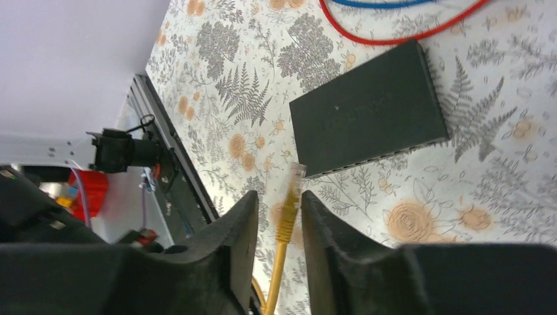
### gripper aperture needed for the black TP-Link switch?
9.8 cm

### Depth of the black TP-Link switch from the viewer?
28.8 cm

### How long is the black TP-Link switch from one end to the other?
15.8 cm

